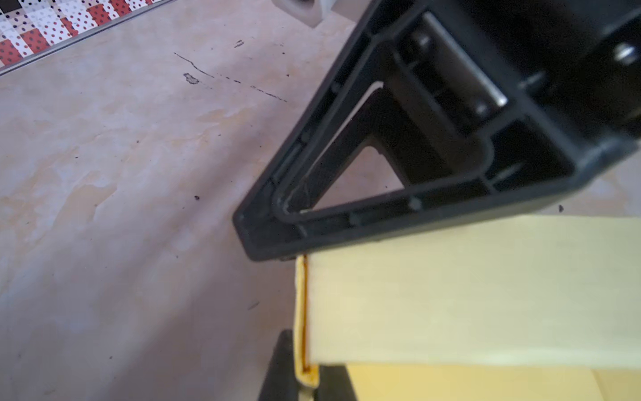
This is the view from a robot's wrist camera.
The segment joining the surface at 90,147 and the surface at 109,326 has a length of 142 mm.
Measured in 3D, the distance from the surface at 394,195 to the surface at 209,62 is 300 mm.
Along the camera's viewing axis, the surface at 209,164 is 230 mm out.
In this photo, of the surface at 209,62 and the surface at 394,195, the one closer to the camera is the surface at 394,195.
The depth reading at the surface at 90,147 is 231 mm.
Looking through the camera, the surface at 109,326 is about 164 mm away.
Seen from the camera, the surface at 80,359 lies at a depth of 155 mm.
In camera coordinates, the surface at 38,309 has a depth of 165 mm.
